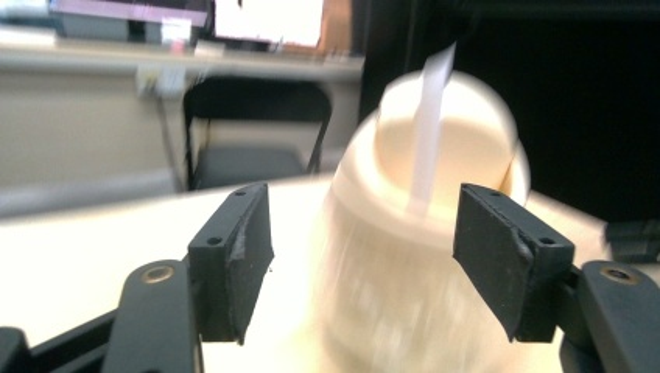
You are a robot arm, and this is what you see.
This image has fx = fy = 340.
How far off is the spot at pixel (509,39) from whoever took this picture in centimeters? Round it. 133
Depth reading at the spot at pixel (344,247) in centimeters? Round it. 23
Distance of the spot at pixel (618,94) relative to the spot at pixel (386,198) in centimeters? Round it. 129
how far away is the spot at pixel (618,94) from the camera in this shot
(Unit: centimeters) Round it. 108
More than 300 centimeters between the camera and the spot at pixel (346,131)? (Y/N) N.
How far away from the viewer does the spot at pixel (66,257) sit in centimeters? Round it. 34
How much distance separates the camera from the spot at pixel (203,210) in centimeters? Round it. 45
